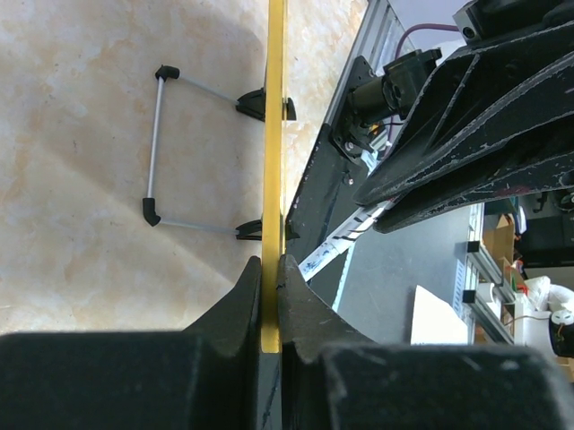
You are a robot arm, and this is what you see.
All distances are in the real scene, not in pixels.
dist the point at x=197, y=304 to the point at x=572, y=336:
99.0 cm
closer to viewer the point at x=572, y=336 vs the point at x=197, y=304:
the point at x=197, y=304
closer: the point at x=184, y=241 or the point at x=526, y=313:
the point at x=184, y=241
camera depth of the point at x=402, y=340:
61.7 cm
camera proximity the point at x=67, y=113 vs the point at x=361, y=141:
the point at x=67, y=113
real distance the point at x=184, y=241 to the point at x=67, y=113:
14.5 cm
